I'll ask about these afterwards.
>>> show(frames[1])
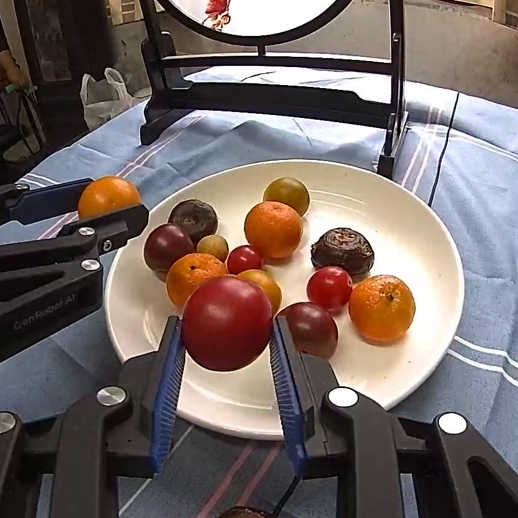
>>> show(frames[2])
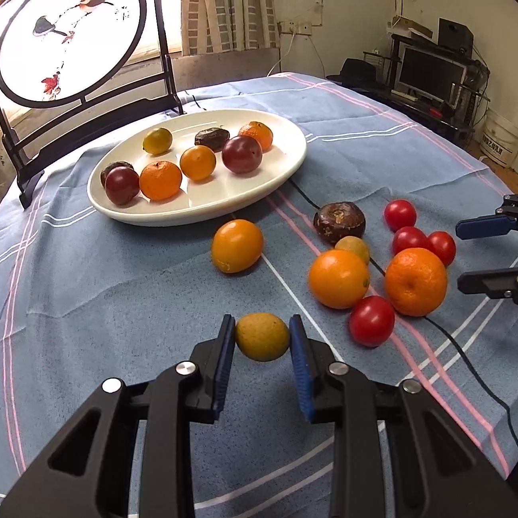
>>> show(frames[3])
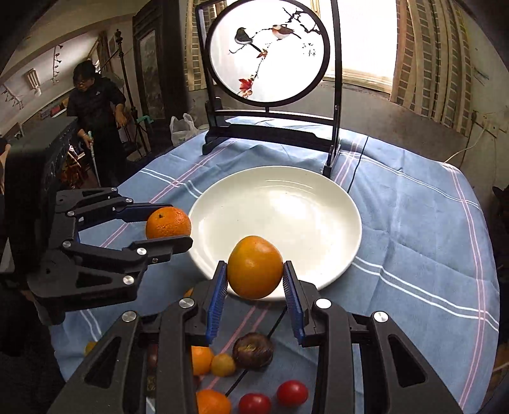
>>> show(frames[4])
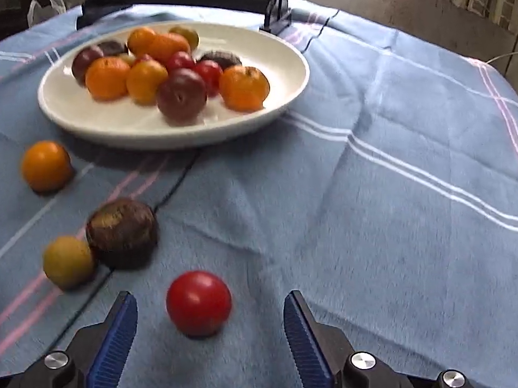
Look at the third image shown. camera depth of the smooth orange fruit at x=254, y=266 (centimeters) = 10.4
